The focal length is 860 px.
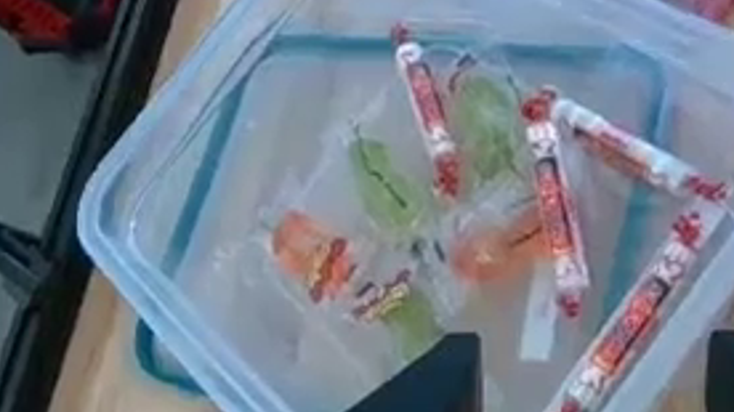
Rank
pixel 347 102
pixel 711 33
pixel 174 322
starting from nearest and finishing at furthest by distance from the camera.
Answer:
pixel 711 33
pixel 174 322
pixel 347 102

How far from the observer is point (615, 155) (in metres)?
0.297

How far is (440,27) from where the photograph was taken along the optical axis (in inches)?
15.63

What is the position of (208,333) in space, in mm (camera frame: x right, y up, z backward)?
(-51, -43, -301)

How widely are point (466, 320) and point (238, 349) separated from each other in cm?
11.4

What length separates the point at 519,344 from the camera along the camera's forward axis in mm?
304

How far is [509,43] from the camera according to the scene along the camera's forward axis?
375 millimetres

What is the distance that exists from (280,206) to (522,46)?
128 millimetres

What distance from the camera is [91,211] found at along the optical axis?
1.130 ft

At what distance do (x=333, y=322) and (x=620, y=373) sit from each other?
0.389 ft

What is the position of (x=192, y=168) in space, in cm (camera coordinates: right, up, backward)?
(-8.1, 1.8, -43.9)

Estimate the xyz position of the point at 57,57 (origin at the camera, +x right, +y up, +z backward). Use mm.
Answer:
(-613, 301, -1888)

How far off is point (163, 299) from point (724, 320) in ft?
0.638

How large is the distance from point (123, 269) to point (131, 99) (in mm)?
186

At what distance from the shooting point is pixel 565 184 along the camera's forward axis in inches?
12.02

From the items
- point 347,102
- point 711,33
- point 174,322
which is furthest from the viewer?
point 347,102

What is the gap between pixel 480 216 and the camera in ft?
1.071

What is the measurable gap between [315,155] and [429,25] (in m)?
0.080

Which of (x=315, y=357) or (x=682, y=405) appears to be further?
(x=315, y=357)

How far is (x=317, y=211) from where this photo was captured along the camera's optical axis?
0.373 metres

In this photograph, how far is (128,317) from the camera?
0.438 metres

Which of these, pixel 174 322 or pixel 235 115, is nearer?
pixel 174 322
